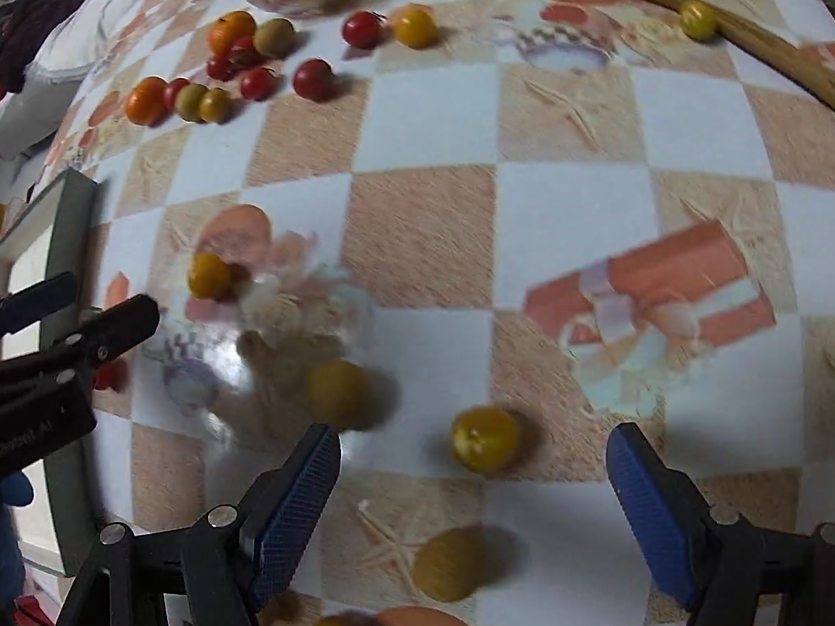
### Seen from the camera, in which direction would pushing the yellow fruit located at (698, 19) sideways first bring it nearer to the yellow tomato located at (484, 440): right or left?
Left

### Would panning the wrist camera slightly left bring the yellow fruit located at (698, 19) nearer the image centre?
No

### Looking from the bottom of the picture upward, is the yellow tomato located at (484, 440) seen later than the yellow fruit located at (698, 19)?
No

